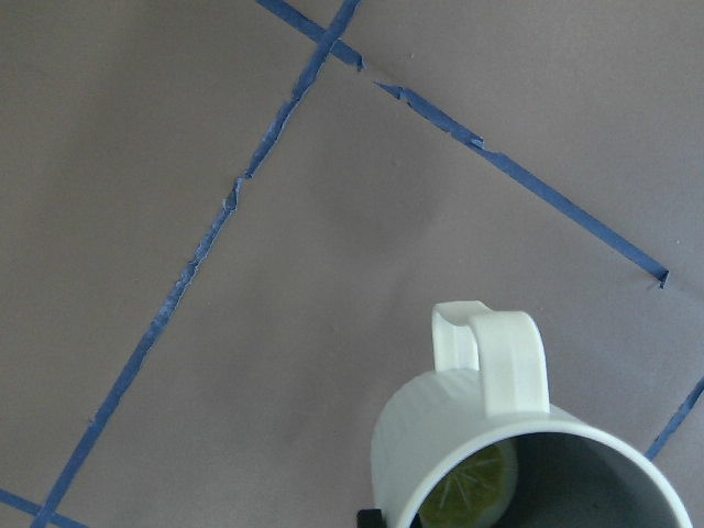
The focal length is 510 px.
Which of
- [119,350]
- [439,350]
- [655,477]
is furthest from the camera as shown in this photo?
[119,350]

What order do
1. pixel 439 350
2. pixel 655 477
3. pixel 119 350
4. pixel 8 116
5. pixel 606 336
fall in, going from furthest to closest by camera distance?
pixel 606 336 → pixel 119 350 → pixel 8 116 → pixel 439 350 → pixel 655 477

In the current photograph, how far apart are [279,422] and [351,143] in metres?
0.209

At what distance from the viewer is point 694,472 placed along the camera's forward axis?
0.432 meters

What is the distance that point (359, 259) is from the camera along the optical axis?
36.1 cm

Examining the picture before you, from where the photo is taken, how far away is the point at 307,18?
32.5cm

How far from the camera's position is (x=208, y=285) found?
352mm

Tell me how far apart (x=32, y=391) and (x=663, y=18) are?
507mm

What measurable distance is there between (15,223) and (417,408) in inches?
11.47

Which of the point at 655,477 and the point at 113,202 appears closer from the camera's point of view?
the point at 655,477

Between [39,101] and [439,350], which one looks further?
[39,101]

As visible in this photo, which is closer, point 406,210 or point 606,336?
point 406,210

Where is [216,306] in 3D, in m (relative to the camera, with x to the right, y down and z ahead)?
(-0.095, 0.027, 0.356)

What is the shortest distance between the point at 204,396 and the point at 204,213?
131 mm

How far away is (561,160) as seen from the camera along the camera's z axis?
0.363 m

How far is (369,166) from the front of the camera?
13.73 inches

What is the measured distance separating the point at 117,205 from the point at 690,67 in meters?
0.406

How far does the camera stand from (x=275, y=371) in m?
0.371

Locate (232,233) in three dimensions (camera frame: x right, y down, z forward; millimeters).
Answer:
(-81, -23, 347)

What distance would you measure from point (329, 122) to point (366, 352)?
0.541 ft

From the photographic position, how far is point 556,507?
0.193 meters

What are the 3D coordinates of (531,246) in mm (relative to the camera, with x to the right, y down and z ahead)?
(131, -15, 374)

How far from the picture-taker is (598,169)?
0.368 meters
